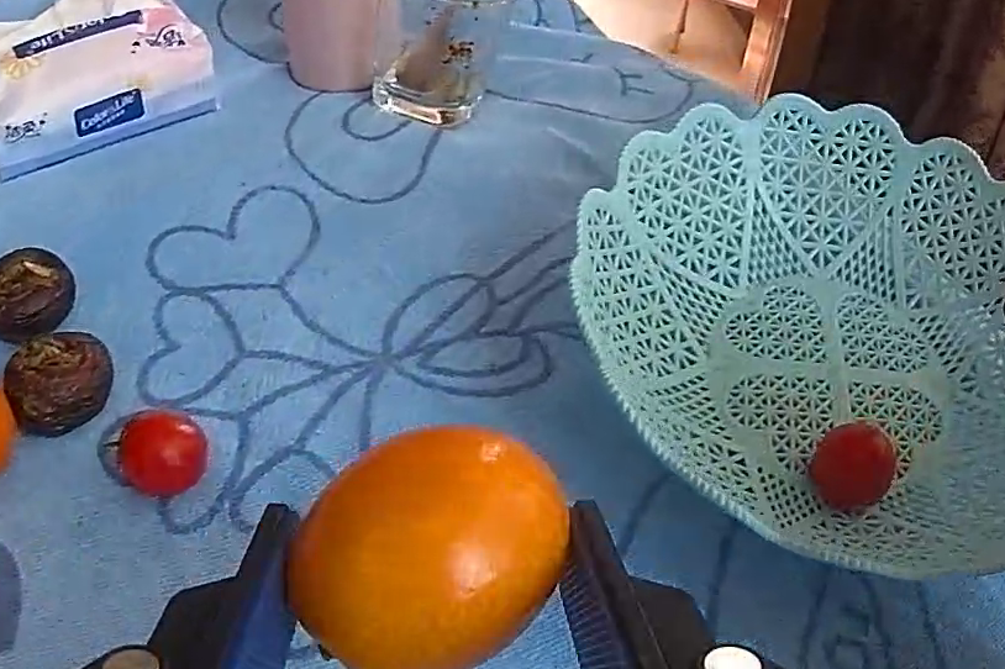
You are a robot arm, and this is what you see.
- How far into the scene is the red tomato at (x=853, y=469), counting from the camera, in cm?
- Approximately 21.5 cm.
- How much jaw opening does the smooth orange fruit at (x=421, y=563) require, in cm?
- Approximately 3.5 cm.
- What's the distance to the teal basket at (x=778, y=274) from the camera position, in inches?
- Approximately 11.8 in.
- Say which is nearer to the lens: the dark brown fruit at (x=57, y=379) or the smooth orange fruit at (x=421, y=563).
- The smooth orange fruit.
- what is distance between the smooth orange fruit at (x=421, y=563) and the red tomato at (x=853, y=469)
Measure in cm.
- Approximately 18.1 cm.
